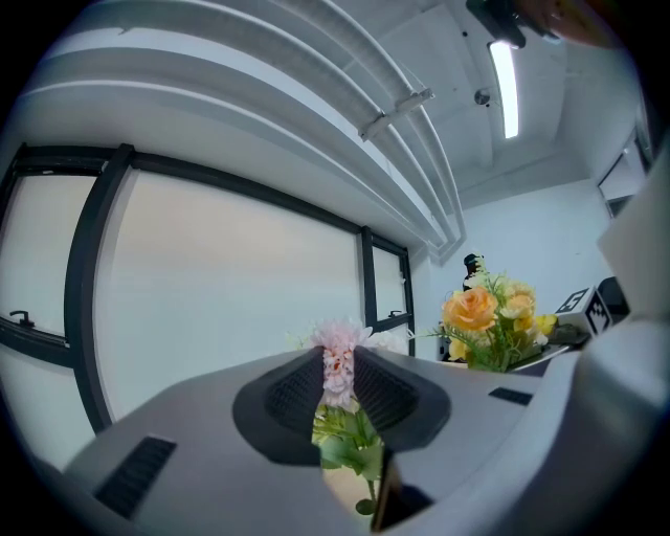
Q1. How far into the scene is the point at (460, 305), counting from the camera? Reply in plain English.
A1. From the look of it, the point at (460, 305) is 0.115 m from the camera.

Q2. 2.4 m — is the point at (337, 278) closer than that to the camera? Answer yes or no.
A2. yes

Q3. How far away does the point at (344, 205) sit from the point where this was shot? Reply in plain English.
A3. From where the picture was taken, the point at (344, 205) is about 1.057 m away.

